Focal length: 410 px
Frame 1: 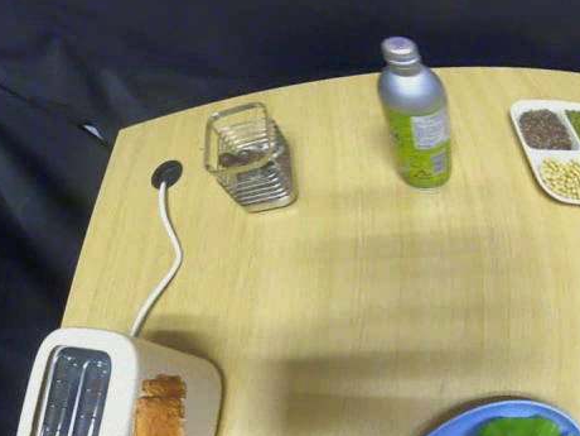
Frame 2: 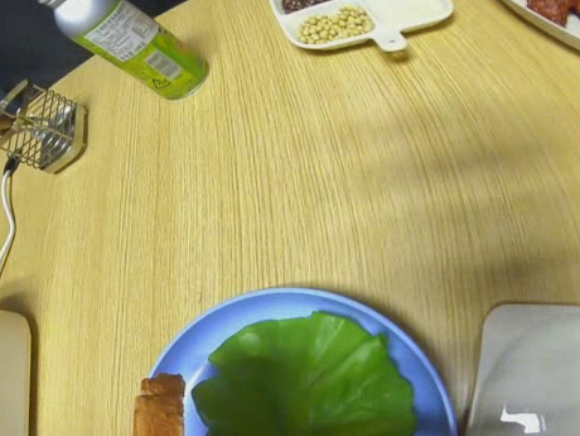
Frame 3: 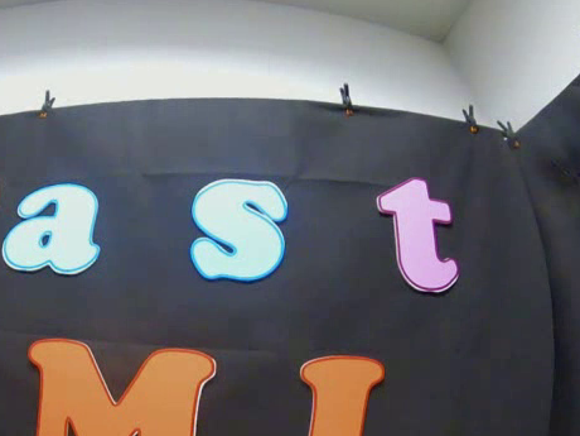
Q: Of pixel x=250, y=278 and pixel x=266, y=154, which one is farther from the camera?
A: pixel x=266, y=154
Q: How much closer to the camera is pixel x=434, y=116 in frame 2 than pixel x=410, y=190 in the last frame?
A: 71.4 cm
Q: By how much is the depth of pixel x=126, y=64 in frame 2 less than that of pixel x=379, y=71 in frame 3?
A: 143.4 cm
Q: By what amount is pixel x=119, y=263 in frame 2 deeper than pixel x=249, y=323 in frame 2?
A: 10.7 cm
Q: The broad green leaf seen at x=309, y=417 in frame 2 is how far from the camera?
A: 21.1 cm
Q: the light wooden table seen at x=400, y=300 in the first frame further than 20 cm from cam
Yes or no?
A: yes
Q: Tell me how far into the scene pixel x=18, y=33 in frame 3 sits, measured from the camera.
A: 149.6 cm
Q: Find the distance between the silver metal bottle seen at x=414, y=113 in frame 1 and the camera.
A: 35.5 cm
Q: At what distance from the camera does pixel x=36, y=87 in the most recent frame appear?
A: 133.8 cm
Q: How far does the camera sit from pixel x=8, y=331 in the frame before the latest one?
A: 34.4 cm
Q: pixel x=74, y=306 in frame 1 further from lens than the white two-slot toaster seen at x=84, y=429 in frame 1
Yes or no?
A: yes
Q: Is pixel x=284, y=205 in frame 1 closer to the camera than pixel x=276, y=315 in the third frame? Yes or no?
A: yes
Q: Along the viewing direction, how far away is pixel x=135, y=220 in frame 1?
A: 61.8 cm
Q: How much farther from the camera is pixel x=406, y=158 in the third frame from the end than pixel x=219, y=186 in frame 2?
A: 7.9 cm
